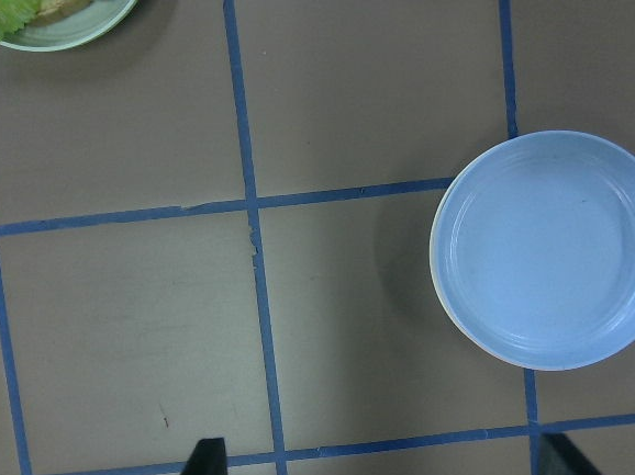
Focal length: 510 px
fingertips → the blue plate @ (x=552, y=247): 364 mm
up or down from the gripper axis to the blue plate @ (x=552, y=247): up
